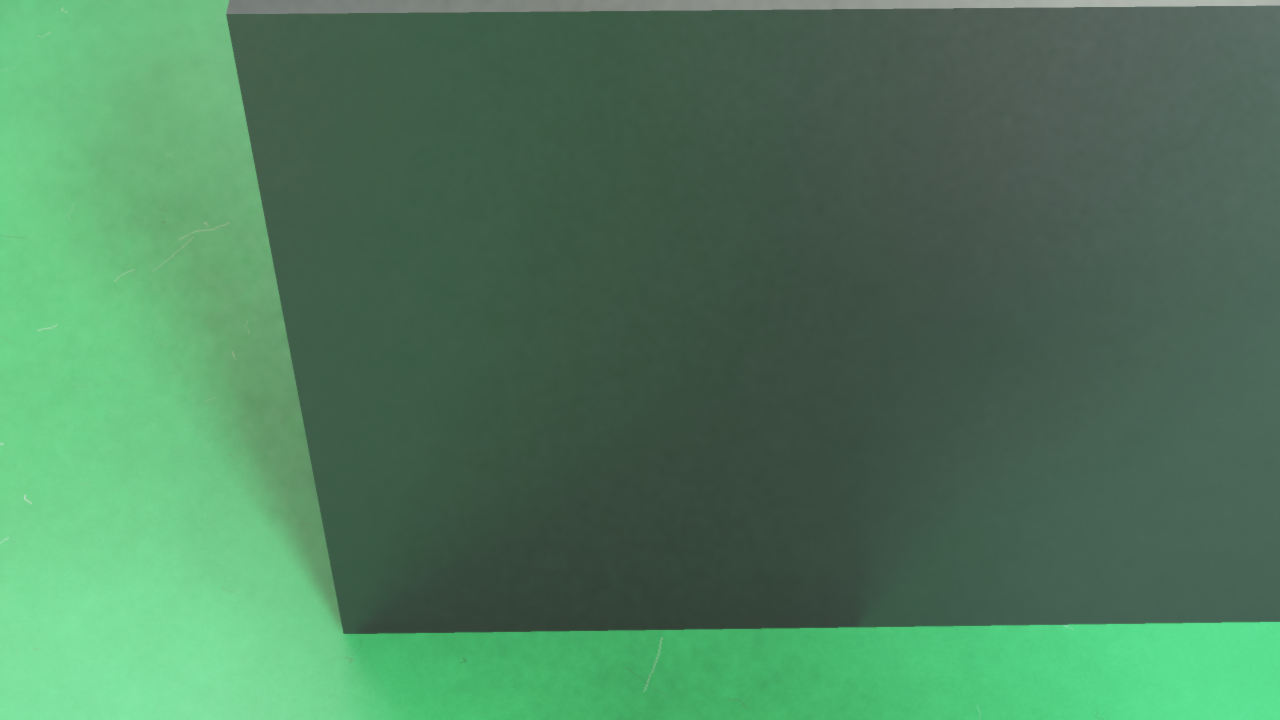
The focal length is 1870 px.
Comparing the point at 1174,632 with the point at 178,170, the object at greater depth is the point at 178,170.
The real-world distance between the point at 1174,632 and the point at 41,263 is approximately 0.309 m.
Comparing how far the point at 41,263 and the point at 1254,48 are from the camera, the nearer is the point at 1254,48.
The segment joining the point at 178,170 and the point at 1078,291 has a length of 0.287 m.
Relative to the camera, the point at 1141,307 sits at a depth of 0.353 m.
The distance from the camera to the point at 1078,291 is 0.350 m.
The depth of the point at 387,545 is 0.401 m.
